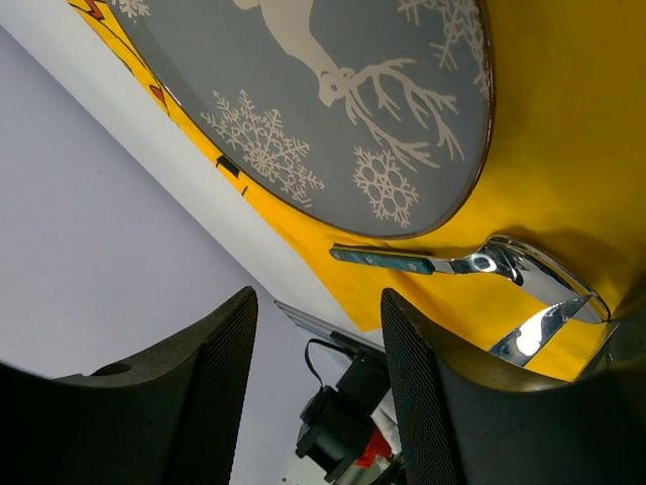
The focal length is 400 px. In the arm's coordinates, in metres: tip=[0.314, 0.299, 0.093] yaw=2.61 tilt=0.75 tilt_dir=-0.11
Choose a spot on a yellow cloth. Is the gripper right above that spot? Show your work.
Yellow cloth: at (559, 187)
Going straight down, the gripper lands at: (412, 184)
Gap right in the image ≈ 0.046 m
Gap up in the image ≈ 0.029 m
Image right, in the arm's axes = (cos(yaw), sin(yaw)) = (cos(2.61), sin(2.61)) = (-0.862, 0.507)
Image up, in the arm's axes = (-sin(yaw), cos(yaw)) = (-0.507, -0.862)
Move = gap right × image right + gap up × image up = 0.046 × (-0.862, 0.507) + 0.029 × (-0.507, -0.862) = (-0.054, -0.002) m
New position = tip + move = (0.314, 0.299) + (-0.054, -0.002) = (0.260, 0.297) m
Distance to move = √((-0.054)² + (-0.002)²) = 0.054 m
Lined up (within 0.02 m)? 0.054 ≥ 0.02, so no
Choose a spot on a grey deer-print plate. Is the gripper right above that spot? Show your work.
Grey deer-print plate: at (350, 105)
Going straight down, the gripper lands at: (412, 184)
Gap right in the image ≈ -0.039 m
Gap up in the image ≈ 0.015 m
Image right, in the arm's axes = (cos(yaw), sin(yaw)) = (cos(2.61), sin(2.61)) = (-0.862, 0.507)
Image up, in the arm's axes = (-sin(yaw), cos(yaw)) = (-0.507, -0.862)
Move = gap right × image right + gap up × image up = -0.039 × (-0.862, 0.507) + 0.015 × (-0.507, -0.862) = (0.026, -0.033) m
New position = tip + move = (0.314, 0.299) + (0.026, -0.033) = (0.340, 0.266) m
Distance to move = √(0.026² + (-0.033)²) = 0.042 m
Lined up (within 0.02 m)? 0.042 ≥ 0.02, so no
